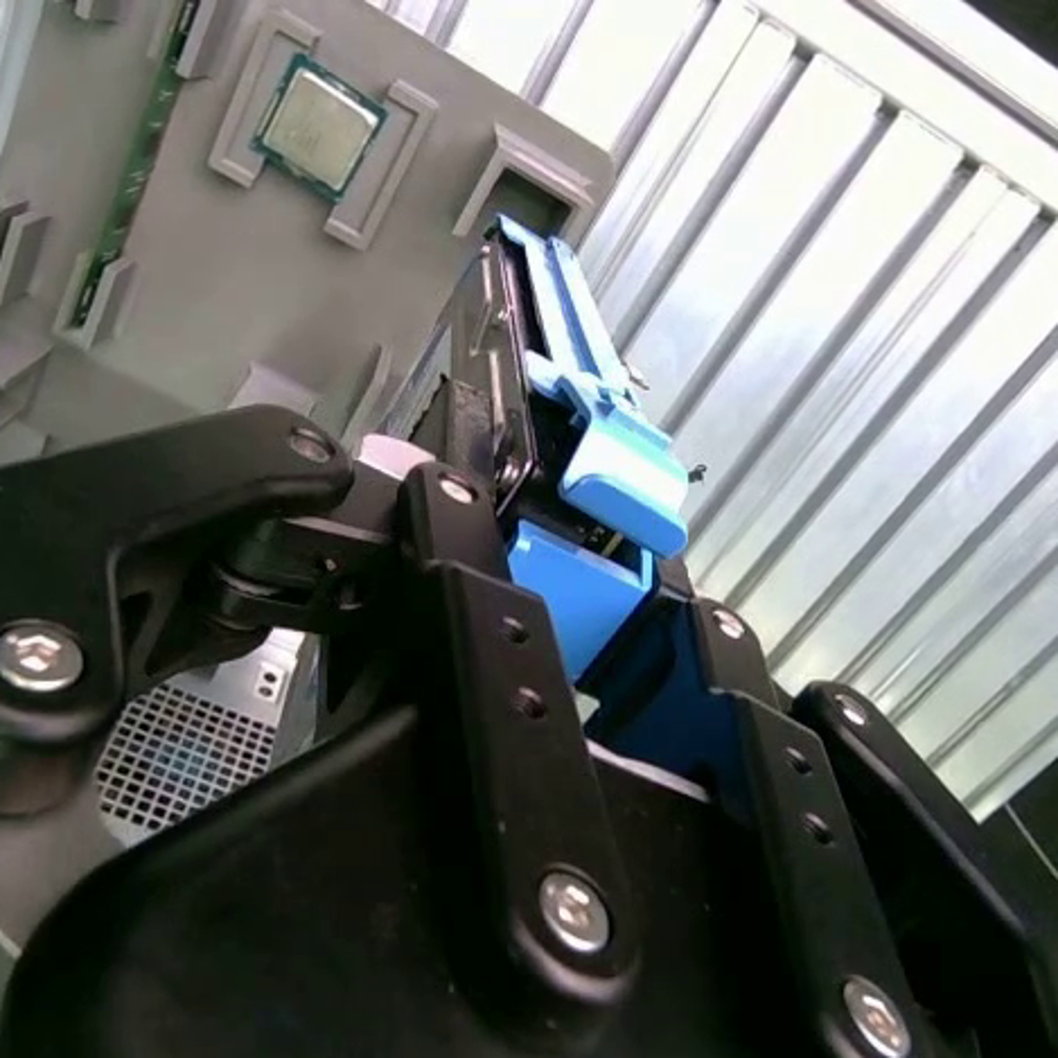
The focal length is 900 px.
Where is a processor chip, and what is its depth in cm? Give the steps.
Position in the image: (319, 129)
Opposite edges: (273, 99), (362, 156)
Span in the image = √((362 - 273)² + (156 - 99)²) = 106 px
Physical span ≈ 3.6 cm
Depth = focal length × physical span / span in the image = 900 × 3.6 / 106 = 30.6 cm
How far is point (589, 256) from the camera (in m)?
0.36
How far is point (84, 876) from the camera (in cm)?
6.1
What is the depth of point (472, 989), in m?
0.06
